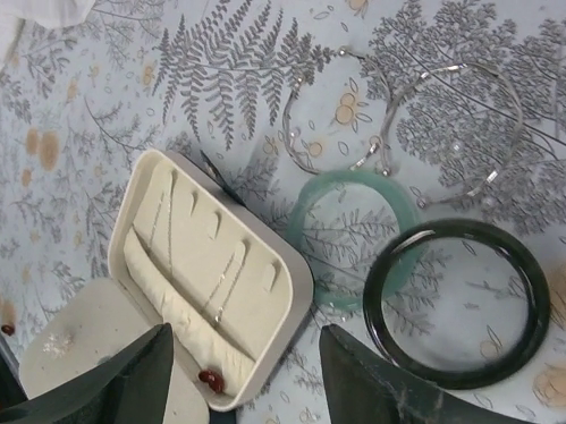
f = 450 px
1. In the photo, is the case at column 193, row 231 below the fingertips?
No.
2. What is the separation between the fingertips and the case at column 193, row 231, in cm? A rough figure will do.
15 cm.
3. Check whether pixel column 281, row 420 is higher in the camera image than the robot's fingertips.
No.
